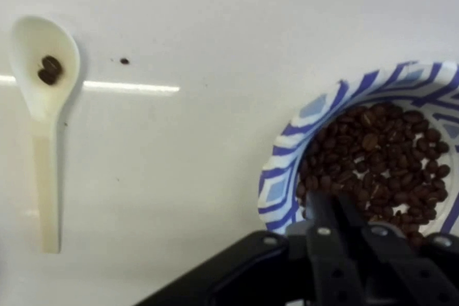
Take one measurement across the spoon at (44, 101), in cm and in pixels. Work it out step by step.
True size ≈ 14.7 cm
Opposite edges: (44, 18), (44, 252)
Size in pixels = 252 − 18 = 234 px
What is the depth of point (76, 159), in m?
0.234
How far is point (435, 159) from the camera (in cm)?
24.0
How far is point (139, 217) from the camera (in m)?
0.249
